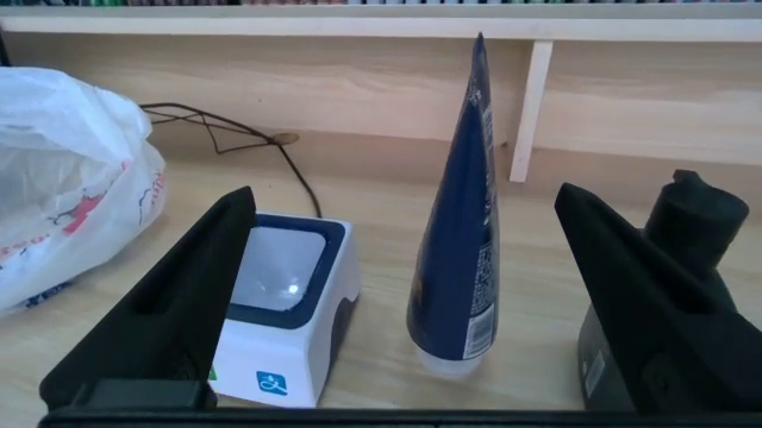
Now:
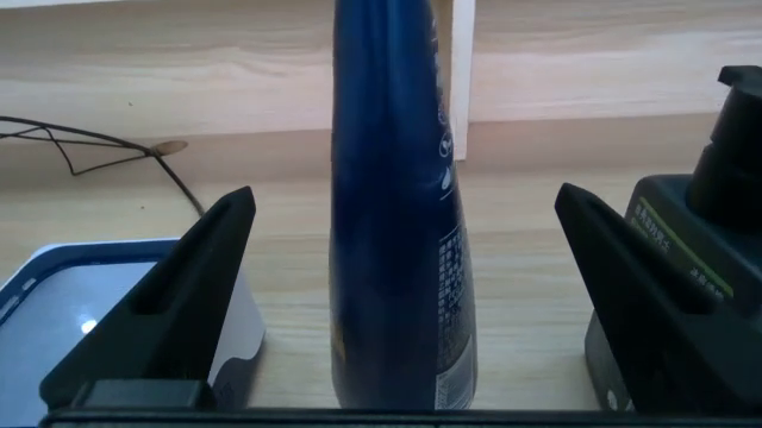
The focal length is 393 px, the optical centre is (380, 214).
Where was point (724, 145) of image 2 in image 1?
[650, 223]
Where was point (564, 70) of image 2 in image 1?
[627, 113]
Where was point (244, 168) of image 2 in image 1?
[345, 163]
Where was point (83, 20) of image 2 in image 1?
[239, 36]
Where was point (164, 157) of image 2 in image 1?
[284, 146]
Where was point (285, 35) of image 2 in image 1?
[389, 61]
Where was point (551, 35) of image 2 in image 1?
[618, 82]
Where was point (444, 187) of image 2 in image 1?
[485, 229]
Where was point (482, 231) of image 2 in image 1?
[523, 243]
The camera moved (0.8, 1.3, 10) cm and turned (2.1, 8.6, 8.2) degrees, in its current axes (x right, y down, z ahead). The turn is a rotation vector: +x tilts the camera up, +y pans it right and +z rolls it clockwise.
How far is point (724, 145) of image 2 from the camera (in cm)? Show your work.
Match in image 1: (650, 223)
Lens distortion: small
Without the rotation = (650, 223) rotated by (-2.1, -8.6, -8.2) degrees = (571, 205)
Disparity in x = 571 − 724 = -153 px
Pixels from centre = 571 − 380 = 191 px
Depth = (focal length × move right − pixels from centre × move ahead) / disparity = (393 × 0.8 − 191 × 10) / (-153) = (314.4 − 1910) / (-153) = -1595.6 / (-153) = 10.4 cm
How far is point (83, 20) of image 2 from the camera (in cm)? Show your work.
Match in image 1: (239, 36)
Lens distortion: small
Without the rotation = (239, 36) rotated by (-2.1, -8.6, -8.2) degrees = (146, 68)
Disparity in x = 146 − 83 = 63 px
Pixels from centre = 146 − 380 = -234 px
Depth = (focal length × move right − pixels from centre × move ahead) / disparity = (393 × 0.8 − (-234) × 10) / 63 = (314.4 − (-2340)) / 63 = 2654.4 / 63 = 42.1 cm
